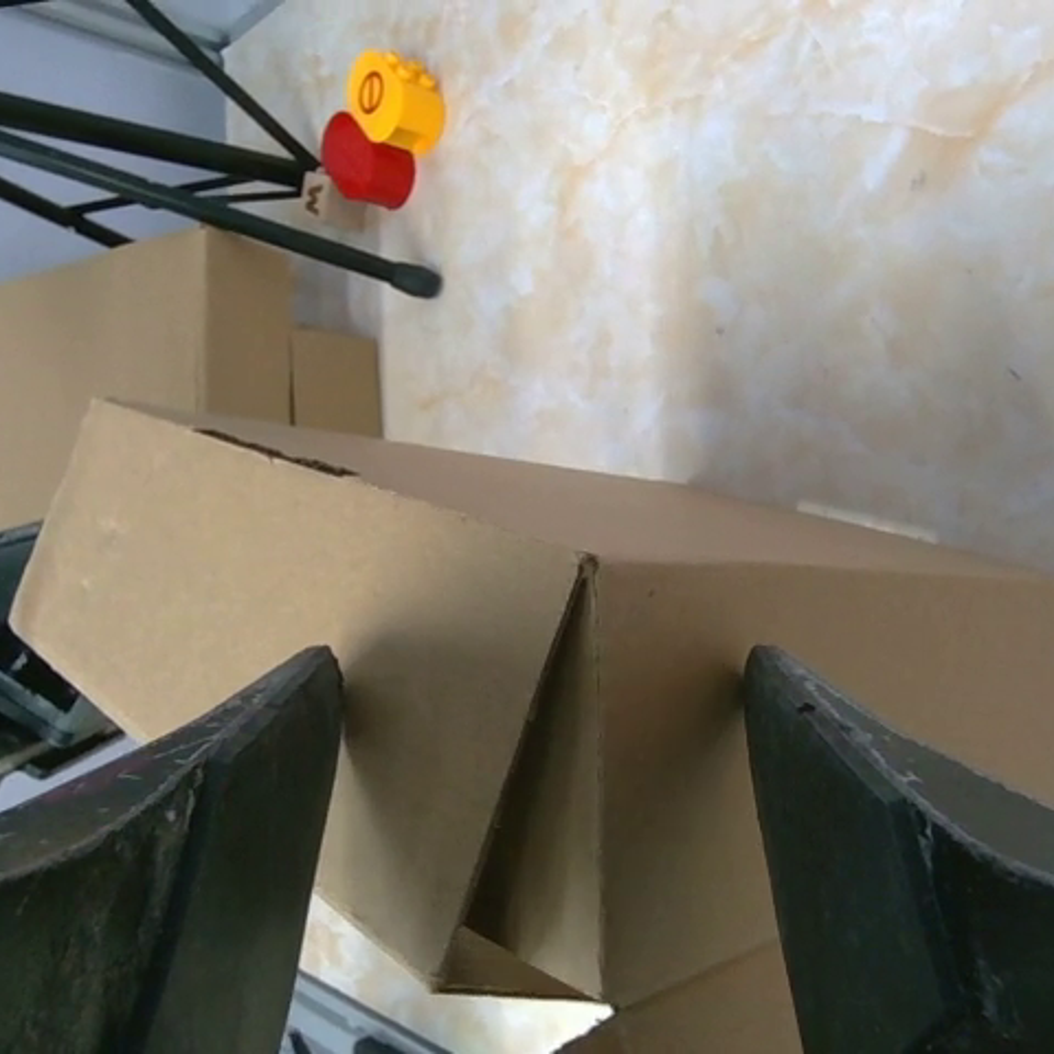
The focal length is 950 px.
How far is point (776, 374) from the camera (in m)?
0.402
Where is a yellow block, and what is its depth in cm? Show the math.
Location: (394, 104)
Opposite edges: (348, 87), (443, 114)
Size in the image = √((443 − 348)² + (114 − 87)²) = 99 px
Actual size ≈ 6.0 cm
Distance = focal length × actual size / size in the image = 950 × 6.0 / 99 = 57.6 cm
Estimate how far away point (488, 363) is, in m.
0.530
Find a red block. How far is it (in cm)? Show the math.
Location: (369, 165)
Opposite edges: (324, 141), (410, 194)
Size in the image = √((410 − 324)² + (194 − 141)²) = 101 px
Actual size ≈ 6.1 cm
Distance = focal length × actual size / size in the image = 950 × 6.1 / 101 = 57.4 cm
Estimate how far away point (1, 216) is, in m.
0.679
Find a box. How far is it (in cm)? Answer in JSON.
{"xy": [543, 602], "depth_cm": 12.9}
